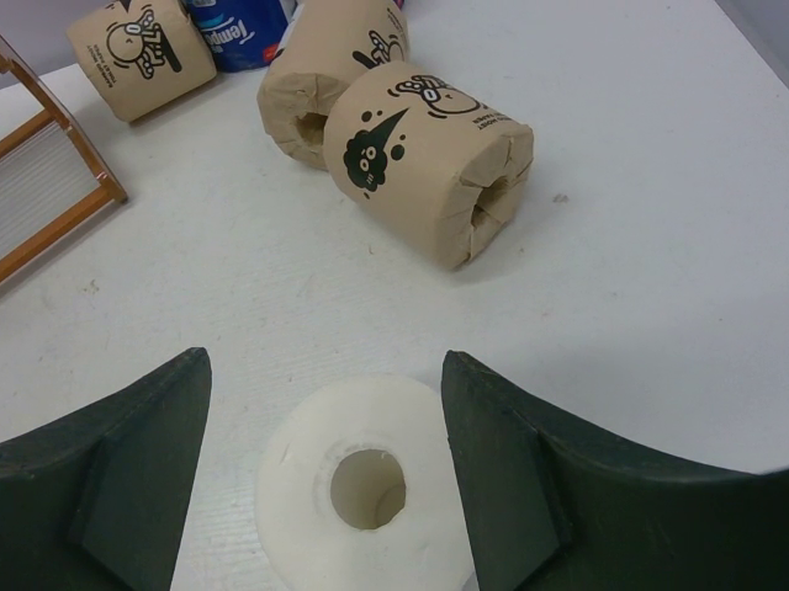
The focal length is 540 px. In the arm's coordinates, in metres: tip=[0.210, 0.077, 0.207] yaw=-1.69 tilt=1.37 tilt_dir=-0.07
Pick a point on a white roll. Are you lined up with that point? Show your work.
White roll: pixel (359, 493)
Where the gripper would land if lowered vertically: (389, 445)
Error right in the image ≈ -0.017 m
Error up in the image ≈ -0.018 m
Image right, in the arm's axes = (cos(yaw), sin(yaw)) = (cos(-1.69), sin(-1.69)) = (-0.119, -0.993)
Image up, in the arm's axes = (-sin(yaw), cos(yaw)) = (0.993, -0.119)
Move = error right × image right + error up × image up = -0.017 × (-0.119, -0.993) + (-0.018) × (0.993, -0.119) = (-0.016, 0.019) m
Goal = tip + move = (0.210, 0.077) + (-0.016, 0.019) = (0.194, 0.096) m
Distance to move = √((-0.016)² + 0.019²) = 0.025 m
Lined up (within 0.02 m)? 0.025 ≥ 0.02, so no
